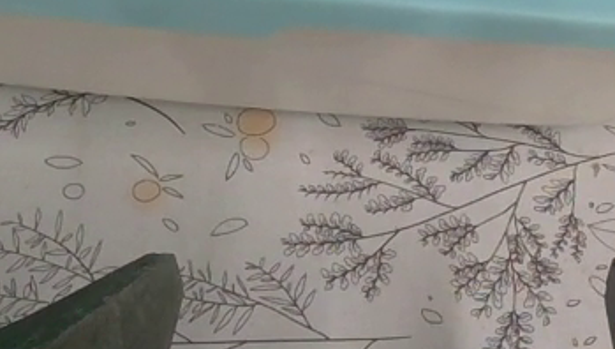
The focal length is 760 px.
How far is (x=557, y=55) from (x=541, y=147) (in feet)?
0.225

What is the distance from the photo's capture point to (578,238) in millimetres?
240

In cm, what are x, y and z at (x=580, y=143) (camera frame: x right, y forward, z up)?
(9.6, 25.6, 1.1)

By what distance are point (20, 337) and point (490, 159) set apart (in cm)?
18.1

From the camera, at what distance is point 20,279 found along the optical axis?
0.775 feet

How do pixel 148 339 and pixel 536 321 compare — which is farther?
pixel 536 321

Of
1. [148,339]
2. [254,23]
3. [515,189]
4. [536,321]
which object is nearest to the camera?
[148,339]

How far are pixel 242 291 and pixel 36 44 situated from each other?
0.299 feet

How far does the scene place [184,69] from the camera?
224 millimetres

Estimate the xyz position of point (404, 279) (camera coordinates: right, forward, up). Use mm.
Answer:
(31, 234, -33)

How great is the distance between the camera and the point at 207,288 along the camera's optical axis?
9.22 inches

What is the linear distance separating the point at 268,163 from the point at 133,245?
0.050 meters

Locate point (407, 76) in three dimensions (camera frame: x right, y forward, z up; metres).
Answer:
(0.029, 0.213, 0.028)

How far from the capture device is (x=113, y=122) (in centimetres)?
26.0

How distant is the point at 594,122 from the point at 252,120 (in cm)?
11.5

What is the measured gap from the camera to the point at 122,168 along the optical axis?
25.3cm

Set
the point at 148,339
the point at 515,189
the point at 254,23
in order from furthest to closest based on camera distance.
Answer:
1. the point at 515,189
2. the point at 254,23
3. the point at 148,339

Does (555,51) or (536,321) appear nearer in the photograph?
(555,51)

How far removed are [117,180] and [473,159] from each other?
11.6cm

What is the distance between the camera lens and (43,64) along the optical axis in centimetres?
23.3

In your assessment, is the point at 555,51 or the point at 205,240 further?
the point at 205,240

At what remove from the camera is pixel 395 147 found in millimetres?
256

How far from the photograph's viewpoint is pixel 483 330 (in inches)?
8.91
